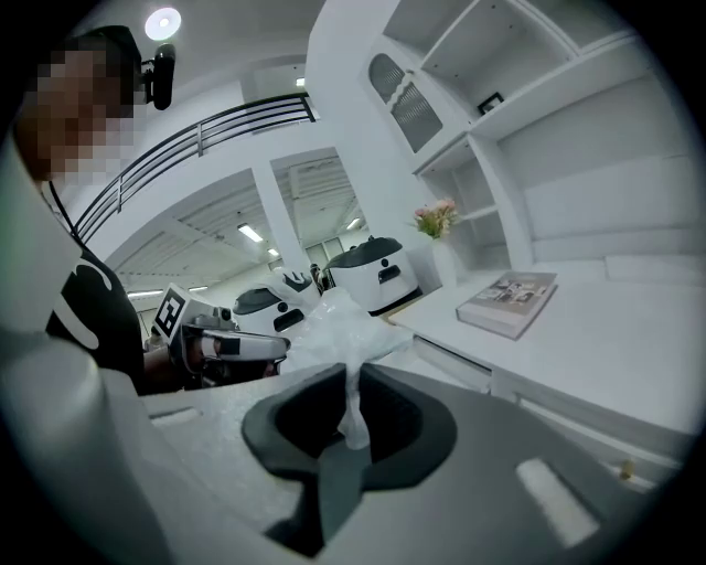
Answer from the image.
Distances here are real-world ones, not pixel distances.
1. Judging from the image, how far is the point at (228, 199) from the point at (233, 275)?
2.57 m
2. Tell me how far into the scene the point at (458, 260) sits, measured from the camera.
0.68 m
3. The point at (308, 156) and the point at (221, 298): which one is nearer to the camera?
the point at (308, 156)
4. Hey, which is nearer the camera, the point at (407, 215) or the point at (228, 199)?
the point at (407, 215)
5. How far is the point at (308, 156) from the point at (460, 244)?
2.01 m
